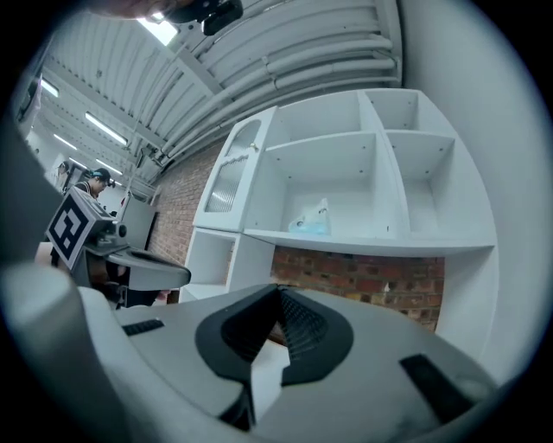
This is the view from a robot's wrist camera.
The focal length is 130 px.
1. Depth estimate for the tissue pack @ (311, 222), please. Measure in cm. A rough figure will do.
~33 cm.
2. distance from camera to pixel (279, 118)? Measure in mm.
~550 mm.
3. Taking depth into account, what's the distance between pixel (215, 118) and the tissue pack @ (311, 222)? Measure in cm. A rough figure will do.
~163 cm.
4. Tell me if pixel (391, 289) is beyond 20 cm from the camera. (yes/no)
Yes.
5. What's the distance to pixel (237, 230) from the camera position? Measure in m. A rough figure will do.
~0.37 m.
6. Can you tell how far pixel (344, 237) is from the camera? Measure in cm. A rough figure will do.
~26 cm.
